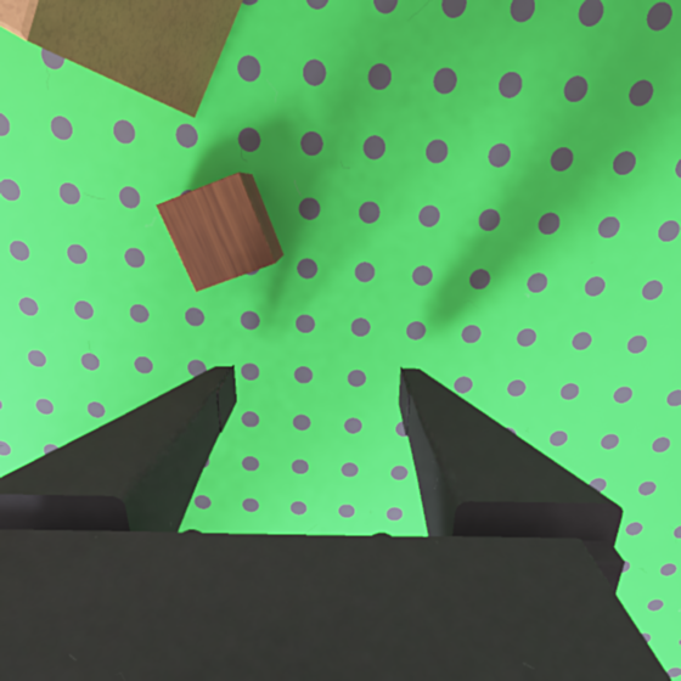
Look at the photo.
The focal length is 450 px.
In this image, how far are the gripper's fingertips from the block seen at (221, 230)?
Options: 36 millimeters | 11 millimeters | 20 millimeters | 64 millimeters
64 millimeters
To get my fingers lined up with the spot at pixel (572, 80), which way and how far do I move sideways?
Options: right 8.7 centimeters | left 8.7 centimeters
right 8.7 centimeters
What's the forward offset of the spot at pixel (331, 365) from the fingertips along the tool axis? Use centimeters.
2.1 centimeters
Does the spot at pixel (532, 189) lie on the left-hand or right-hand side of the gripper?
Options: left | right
right
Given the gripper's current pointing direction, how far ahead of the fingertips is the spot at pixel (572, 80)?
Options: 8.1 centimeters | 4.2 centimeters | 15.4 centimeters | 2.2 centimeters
2.2 centimeters
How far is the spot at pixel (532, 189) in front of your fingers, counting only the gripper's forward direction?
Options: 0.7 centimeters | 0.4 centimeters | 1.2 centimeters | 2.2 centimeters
2.2 centimeters
